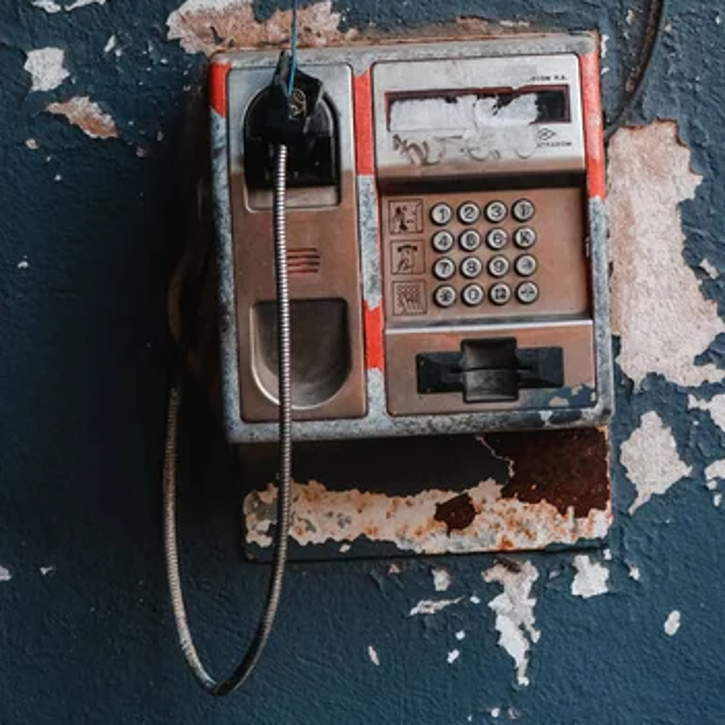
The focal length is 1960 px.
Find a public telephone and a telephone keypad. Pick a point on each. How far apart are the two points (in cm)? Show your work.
Public telephone: at (418, 240), depth ~ 134.6 cm
Telephone keypad: at (471, 263), depth ~ 134.1 cm
Offset in the image plane ~ 4.0 cm
Depth offset = 134.6 - 134.1 = 0.5 cm
Straight-line distance = sqrt(offset in the image plane**2 + depth offset**2) = sqrt(4.0**2 + 0.5**2) = 4.0 cm
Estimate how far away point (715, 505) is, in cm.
145.4
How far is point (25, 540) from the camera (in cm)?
146.0
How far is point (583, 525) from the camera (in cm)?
145.1
